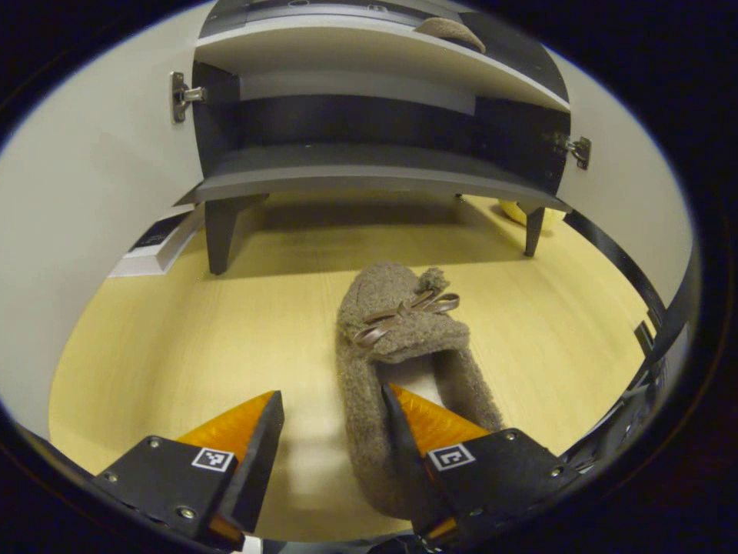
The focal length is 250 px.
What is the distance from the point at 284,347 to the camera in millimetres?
211

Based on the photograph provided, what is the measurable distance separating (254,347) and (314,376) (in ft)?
0.221

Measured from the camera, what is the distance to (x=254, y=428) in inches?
3.34

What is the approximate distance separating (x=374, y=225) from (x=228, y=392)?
332 mm

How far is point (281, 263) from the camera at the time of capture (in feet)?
0.984

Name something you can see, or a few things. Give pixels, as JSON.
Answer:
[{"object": "brown fuzzy slipper", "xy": [404, 338]}]

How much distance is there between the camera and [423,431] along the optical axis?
90 millimetres

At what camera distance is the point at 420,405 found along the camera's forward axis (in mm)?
116

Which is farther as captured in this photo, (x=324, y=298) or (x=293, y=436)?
(x=324, y=298)

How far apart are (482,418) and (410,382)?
0.253ft

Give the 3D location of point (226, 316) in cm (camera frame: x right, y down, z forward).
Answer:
(-15.0, 4.9, 22.6)

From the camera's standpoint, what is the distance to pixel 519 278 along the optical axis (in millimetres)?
327

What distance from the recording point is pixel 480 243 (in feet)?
1.270

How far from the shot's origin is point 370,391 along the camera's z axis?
0.144 meters

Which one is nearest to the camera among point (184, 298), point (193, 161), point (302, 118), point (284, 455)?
point (284, 455)

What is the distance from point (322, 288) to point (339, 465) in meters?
0.206

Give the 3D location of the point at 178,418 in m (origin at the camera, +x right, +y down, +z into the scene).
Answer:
(-0.157, 0.142, 0.130)

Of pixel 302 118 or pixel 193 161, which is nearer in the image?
pixel 193 161
